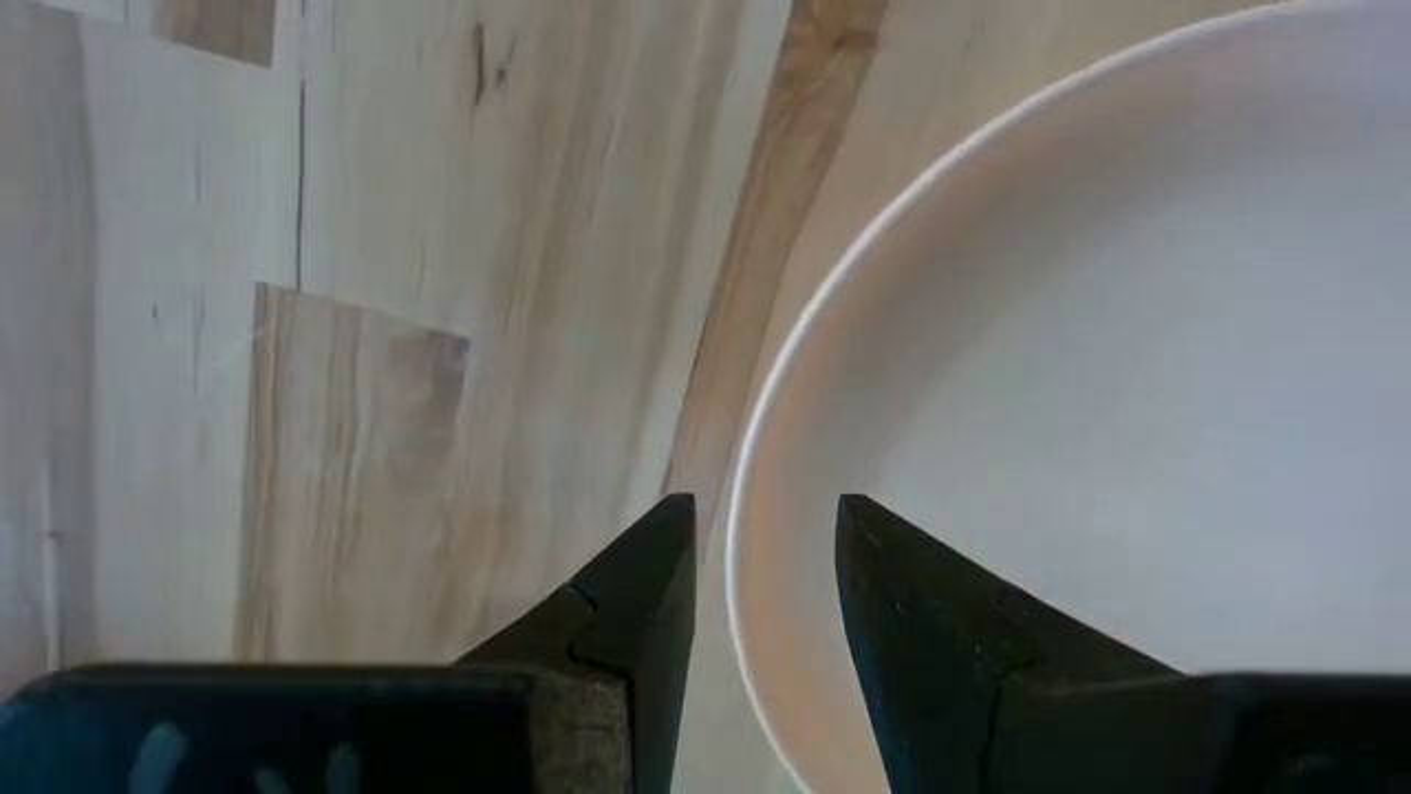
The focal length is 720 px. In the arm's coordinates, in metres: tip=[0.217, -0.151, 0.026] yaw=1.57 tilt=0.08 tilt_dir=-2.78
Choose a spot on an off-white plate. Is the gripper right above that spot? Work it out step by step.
Off-white plate: at (1094, 362)
Going straight down, the gripper lands at: (767, 459)
Error right in the image ≈ 0.067 m
Error up in the image ≈ 0.016 m
Image right, in the arm's axes = (cos(yaw), sin(yaw)) = (cos(1.57), sin(1.57)) = (0.001, 1.000)
Image up, in the arm's axes = (-sin(yaw), cos(yaw)) = (-1.000, 0.001)
Move = error right × image right + error up × image up = 0.067 × (0.001, 1.000) + 0.016 × (-1.000, 0.001) = (-0.016, 0.067) m
New position = tip + move = (0.217, -0.151) + (-0.016, 0.067) = (0.201, -0.084) m
Length of the move = √((-0.016)² + 0.067²) = 0.069 m
Lined up (within 0.02 m)? 0.069 ≥ 0.02, so no
